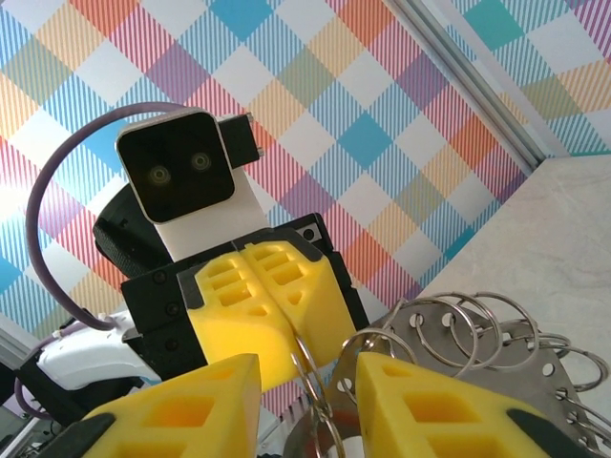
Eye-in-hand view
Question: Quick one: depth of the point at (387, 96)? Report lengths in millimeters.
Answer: about 777 millimeters

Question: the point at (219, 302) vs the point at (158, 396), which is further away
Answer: the point at (219, 302)

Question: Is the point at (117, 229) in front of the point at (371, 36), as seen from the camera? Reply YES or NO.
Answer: YES

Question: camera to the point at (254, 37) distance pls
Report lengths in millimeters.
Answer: about 724 millimeters

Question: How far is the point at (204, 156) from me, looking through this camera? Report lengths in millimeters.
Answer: about 162 millimeters

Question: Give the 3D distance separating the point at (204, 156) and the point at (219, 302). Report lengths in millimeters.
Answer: about 72 millimeters

